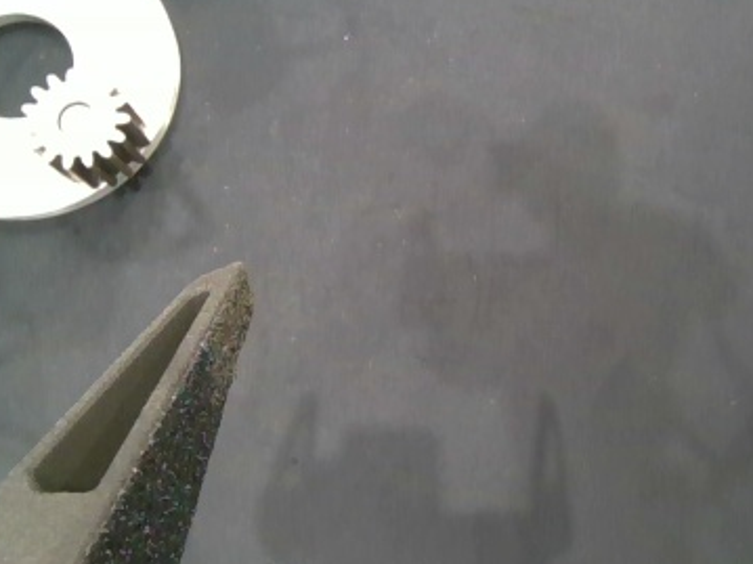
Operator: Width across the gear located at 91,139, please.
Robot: 5.0 centimeters
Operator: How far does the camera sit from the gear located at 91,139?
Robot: 28.2 centimeters
